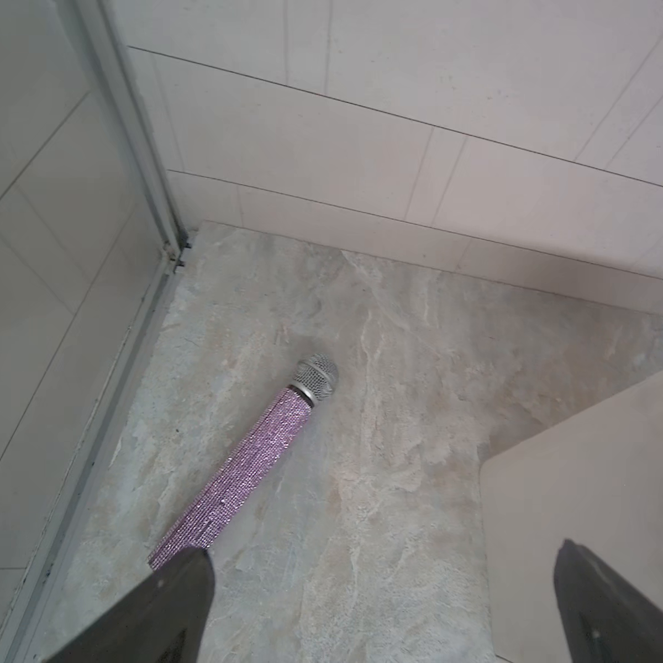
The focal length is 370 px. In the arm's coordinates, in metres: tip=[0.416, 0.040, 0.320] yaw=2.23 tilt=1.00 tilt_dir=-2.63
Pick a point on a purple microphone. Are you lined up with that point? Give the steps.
Purple microphone: pixel (206, 516)
Spot straight below the gripper: (313, 567)
Offset right in the picture ≈ -0.097 m
Offset up in the picture ≈ 0.036 m
Picture right, in the arm's axes = (cos(yaw), sin(yaw)) = (cos(2.23), sin(2.23)) = (-0.612, 0.790)
Picture up, in the arm's axes = (-sin(yaw), cos(yaw)) = (-0.790, -0.612)
Move = offset right × picture right + offset up × picture up = -0.097 × (-0.612, 0.790) + 0.036 × (-0.790, -0.612) = (0.031, -0.099) m
Target = tip + move = (0.416, 0.040) + (0.031, -0.099) = (0.447, -0.059) m
Distance to move = √(0.031² + (-0.099)²) = 0.104 m
Lined up (within 0.02 m)? 0.104 ≥ 0.02, so no
